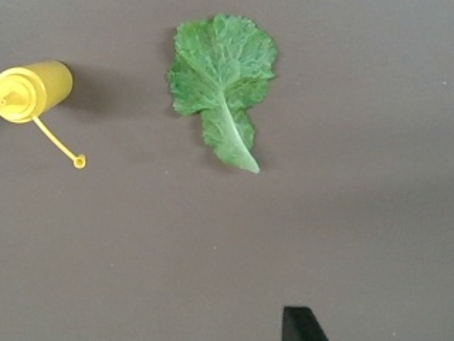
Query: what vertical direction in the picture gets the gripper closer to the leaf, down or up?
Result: Up
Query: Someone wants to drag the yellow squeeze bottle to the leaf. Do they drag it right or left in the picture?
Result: Right
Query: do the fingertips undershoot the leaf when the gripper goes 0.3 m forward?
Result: Yes
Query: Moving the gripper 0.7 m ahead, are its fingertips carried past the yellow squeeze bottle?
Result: Yes
